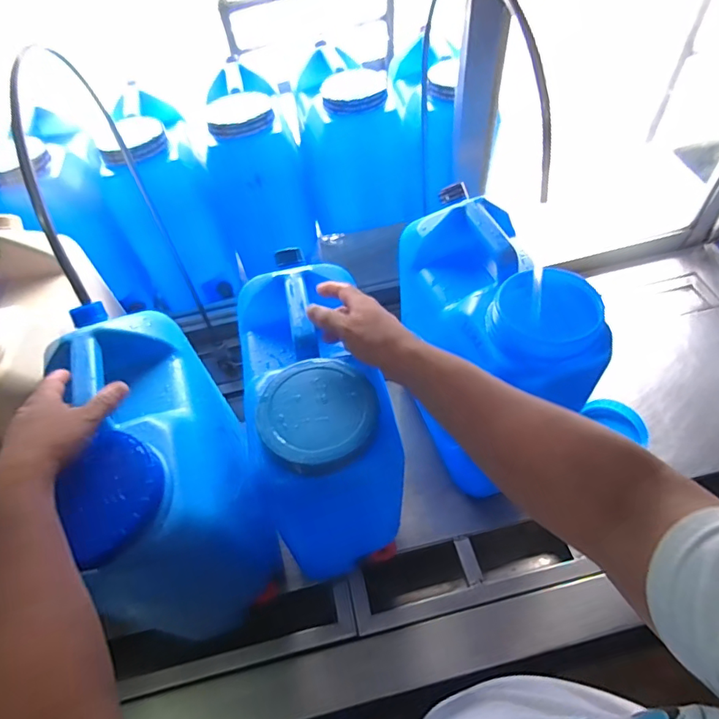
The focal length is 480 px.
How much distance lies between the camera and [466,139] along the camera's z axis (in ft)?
2.544

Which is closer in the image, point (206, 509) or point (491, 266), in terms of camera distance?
point (206, 509)

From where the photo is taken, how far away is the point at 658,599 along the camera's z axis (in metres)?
0.285

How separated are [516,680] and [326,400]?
1.008 ft

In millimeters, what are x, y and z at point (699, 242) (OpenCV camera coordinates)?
(791, -273, 1111)

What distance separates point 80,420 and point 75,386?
0.079 metres

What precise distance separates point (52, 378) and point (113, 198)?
0.545 m

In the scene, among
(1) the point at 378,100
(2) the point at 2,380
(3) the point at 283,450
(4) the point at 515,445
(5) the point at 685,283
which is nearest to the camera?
(4) the point at 515,445

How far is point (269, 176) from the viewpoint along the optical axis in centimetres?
91.0

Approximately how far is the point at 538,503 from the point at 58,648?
0.342m

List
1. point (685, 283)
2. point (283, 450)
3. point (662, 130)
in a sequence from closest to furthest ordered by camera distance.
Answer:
point (283, 450) → point (685, 283) → point (662, 130)

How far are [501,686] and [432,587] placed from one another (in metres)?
0.380

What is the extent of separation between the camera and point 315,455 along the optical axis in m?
0.435

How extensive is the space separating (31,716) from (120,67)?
1095mm

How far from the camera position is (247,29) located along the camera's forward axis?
95.9 cm

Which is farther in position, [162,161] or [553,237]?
[553,237]

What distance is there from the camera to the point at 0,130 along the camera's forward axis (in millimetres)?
999

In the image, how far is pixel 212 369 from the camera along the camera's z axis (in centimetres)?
99.3

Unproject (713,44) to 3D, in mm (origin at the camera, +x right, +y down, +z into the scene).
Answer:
(822, -732, 1108)

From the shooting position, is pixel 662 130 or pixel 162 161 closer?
pixel 162 161

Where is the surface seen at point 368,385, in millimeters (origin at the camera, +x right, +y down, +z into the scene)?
(10, 26, 480)

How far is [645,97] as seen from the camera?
136.9cm

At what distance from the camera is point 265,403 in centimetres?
46.7
